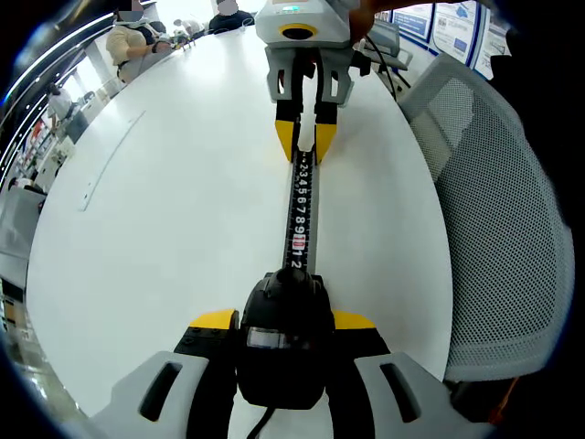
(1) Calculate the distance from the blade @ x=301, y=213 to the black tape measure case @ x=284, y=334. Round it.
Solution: 13 cm.
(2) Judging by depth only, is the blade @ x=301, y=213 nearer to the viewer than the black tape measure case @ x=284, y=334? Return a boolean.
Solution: False
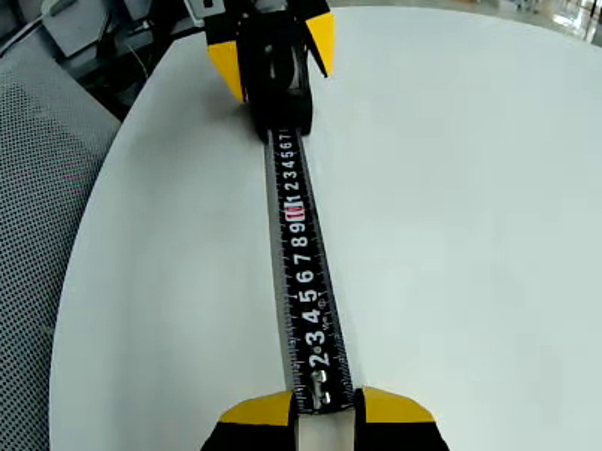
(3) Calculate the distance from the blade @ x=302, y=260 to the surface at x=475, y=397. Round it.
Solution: 11 cm.
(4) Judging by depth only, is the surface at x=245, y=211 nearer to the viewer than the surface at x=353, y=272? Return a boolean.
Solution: False
